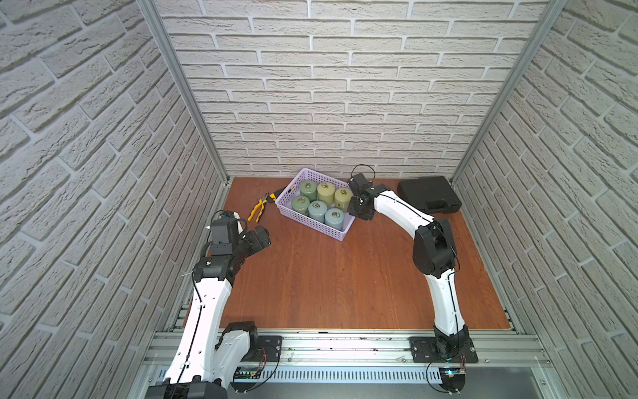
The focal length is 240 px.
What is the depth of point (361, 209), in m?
0.853
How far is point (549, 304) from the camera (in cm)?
73.4
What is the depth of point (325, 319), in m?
0.813
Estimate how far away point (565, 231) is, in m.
0.682
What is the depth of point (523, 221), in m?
0.830
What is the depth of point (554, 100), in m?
0.715
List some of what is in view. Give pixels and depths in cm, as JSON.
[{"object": "lilac perforated plastic basket", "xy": [284, 201], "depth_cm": 108.0}, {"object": "black plastic tool case", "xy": [434, 195], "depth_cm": 108.9}, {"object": "yellow black utility knife", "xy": [274, 196], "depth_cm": 112.9}, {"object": "yellow black pliers", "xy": [267, 198], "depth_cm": 112.8}]
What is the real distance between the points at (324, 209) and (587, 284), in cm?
80.4
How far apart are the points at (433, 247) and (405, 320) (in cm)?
38.3
